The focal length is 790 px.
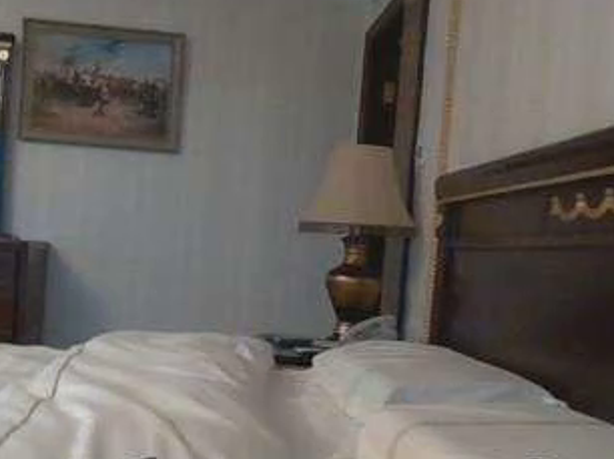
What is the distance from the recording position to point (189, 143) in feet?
13.359

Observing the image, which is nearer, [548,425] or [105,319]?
[548,425]

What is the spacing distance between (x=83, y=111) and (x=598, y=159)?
304.4 cm

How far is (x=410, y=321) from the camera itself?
2793 mm

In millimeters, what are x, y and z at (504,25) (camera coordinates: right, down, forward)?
(547, -563, 2227)

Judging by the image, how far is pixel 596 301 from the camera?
4.837 ft

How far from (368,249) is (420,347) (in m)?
0.826

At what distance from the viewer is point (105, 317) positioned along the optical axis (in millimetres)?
3992

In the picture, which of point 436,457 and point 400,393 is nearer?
point 436,457

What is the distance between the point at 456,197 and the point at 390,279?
2.601 feet

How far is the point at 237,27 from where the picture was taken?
411.8 centimetres

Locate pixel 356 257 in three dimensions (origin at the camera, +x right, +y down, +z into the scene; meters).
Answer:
(0.178, 0.106, 2.860)

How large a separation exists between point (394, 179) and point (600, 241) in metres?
1.389

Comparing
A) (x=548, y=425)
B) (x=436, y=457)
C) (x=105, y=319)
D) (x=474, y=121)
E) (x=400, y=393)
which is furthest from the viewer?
(x=105, y=319)

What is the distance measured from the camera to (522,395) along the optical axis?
1.522 metres

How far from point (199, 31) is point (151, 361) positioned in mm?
3028

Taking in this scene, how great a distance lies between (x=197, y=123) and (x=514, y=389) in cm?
284.5

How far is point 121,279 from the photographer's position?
157.86 inches

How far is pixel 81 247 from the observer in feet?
13.087

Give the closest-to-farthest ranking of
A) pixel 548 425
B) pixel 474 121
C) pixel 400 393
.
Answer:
pixel 548 425
pixel 400 393
pixel 474 121

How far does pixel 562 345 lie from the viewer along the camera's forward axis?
158.3 cm

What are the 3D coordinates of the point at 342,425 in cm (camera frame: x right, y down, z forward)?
(6.7, 37.5, 147.2)
